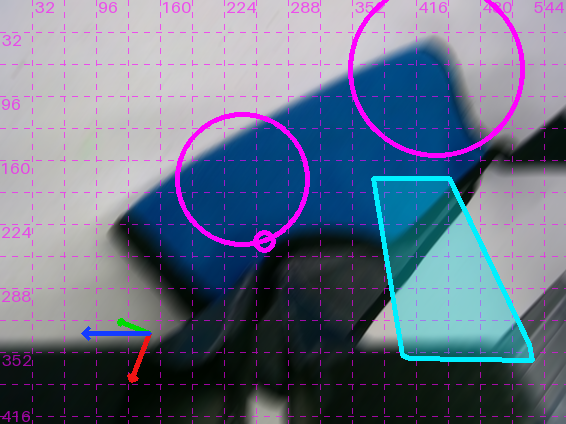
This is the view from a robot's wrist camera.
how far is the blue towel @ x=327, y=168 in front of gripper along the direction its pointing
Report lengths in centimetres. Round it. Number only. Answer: 9
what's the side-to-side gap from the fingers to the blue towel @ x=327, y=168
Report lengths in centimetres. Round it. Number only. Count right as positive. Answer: +3
